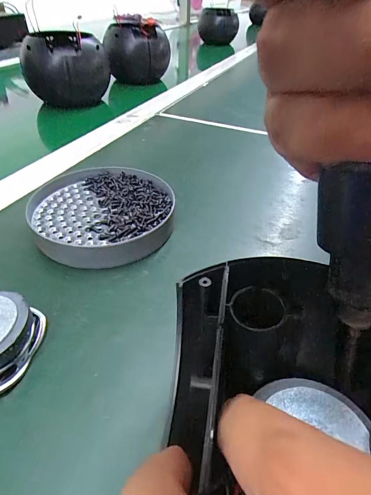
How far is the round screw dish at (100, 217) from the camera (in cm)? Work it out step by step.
Edge pixels: (25, 217), (173, 217)
True size ≈ 12.1 cm
Size in the image = 173 − 25 = 148 px
Focal length ≈ 310 px
Distance = focal length × true size / size in the image = 310 × 12.1 / 148 = 25.3 cm
